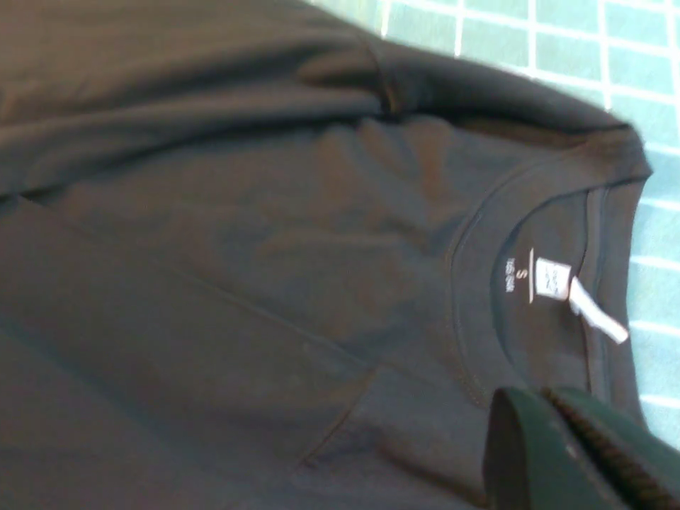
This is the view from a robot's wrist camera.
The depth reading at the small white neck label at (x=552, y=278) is 0.359 m.
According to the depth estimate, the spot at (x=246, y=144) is 0.368 m from the camera.
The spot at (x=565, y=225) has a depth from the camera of 0.375 m.
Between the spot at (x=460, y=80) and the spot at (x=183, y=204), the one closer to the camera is the spot at (x=183, y=204).
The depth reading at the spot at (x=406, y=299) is 0.343 m.
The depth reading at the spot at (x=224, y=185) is 0.355 m.
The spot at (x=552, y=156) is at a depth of 0.395 m.
